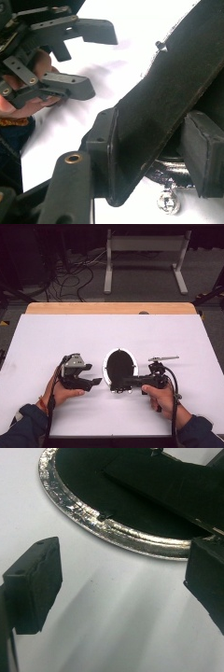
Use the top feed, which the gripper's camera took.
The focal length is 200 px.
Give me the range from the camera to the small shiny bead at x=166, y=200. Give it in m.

0.113 m.

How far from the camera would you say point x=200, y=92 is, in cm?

8.6 cm.

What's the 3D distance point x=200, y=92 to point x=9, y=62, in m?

0.172 m.

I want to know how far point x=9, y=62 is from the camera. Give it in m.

0.192 m.

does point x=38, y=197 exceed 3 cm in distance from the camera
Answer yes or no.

Yes.

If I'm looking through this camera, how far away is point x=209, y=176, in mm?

64 mm.

